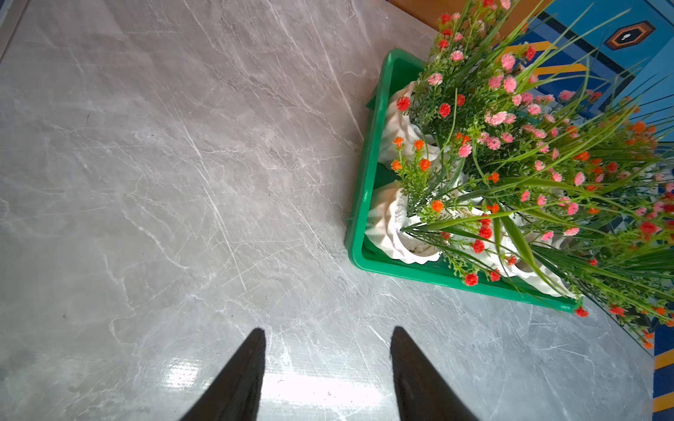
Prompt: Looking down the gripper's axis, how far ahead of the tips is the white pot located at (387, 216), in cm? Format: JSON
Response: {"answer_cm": 15.2}

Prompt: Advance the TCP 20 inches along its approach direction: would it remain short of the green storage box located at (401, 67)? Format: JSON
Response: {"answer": false}

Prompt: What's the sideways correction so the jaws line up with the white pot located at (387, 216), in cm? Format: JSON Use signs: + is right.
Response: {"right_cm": 5.9}

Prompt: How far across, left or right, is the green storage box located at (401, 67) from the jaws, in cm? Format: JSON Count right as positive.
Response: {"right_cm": 8.8}

